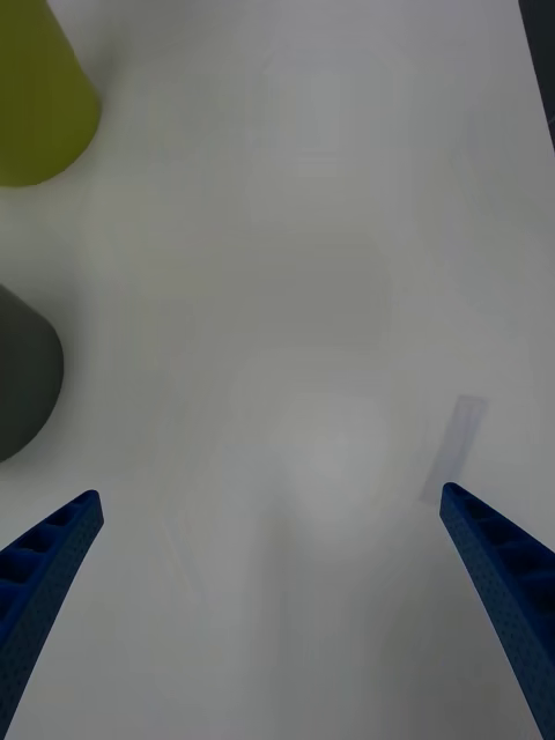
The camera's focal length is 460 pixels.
I'd like the distance from the camera to the green bin. -> 41.8 cm.
